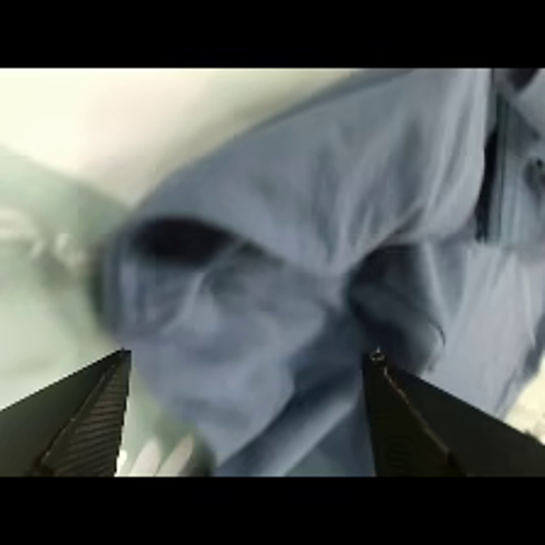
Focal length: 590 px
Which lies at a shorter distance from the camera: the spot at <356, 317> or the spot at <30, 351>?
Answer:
The spot at <30, 351>.
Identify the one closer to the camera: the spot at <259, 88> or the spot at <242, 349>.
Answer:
The spot at <259, 88>.
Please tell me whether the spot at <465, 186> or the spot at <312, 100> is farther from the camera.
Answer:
The spot at <465, 186>.
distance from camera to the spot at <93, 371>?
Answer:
Approximately 4.1 in.
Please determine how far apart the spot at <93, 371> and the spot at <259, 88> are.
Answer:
Approximately 5.0 in.
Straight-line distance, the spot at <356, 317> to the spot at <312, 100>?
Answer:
Approximately 4.5 in.
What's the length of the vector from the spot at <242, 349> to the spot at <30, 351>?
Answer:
Approximately 3.7 in.
